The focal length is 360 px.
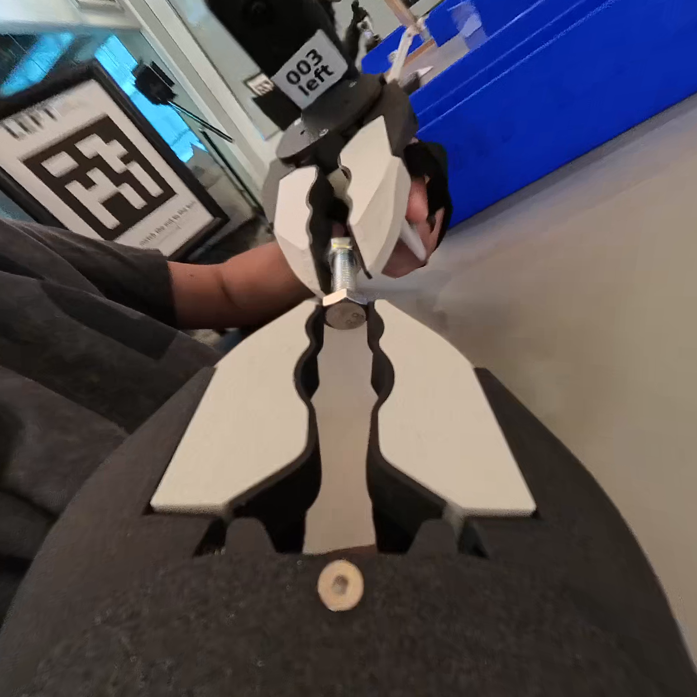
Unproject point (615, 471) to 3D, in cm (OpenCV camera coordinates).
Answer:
(11.4, 5.2, 15.9)

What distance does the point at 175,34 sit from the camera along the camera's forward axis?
13.100 ft

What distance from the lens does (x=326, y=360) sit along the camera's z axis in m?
0.344

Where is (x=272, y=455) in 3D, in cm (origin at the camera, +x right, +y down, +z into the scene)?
(-1.5, 2.1, 7.2)

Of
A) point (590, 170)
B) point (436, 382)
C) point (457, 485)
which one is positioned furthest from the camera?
point (590, 170)

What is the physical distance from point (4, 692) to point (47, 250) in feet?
1.310

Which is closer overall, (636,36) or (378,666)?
(378,666)

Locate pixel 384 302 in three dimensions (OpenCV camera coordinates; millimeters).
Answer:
(12, -16, 123)

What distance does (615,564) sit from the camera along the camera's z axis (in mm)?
57

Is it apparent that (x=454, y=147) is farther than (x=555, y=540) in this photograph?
Yes

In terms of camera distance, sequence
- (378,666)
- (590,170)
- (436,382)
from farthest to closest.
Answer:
(590,170) → (436,382) → (378,666)

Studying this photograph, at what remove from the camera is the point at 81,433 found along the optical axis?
0.800 feet

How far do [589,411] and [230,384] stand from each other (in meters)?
0.175

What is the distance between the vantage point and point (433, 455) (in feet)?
0.239

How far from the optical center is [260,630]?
0.046 metres

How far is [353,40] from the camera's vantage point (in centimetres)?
137.6

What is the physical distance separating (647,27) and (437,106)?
227 mm

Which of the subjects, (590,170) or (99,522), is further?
(590,170)

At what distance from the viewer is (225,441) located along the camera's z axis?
0.246 ft

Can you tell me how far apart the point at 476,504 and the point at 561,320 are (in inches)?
7.90

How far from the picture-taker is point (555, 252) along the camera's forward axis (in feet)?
0.890

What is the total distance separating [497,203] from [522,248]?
96mm

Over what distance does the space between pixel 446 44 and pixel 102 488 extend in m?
1.648
